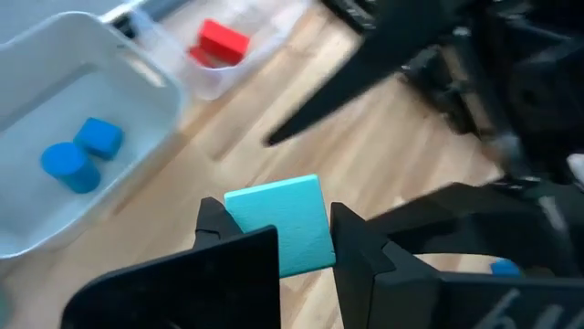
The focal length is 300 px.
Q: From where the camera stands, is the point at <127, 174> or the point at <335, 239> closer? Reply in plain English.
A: The point at <335, 239> is nearer.
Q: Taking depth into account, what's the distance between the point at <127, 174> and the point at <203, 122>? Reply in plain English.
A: roughly 4.7 inches
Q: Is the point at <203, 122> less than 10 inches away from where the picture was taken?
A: no
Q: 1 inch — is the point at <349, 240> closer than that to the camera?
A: no
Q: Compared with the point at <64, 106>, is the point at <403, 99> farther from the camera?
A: yes
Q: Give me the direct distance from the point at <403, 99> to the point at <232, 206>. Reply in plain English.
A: Approximately 18.0 inches.
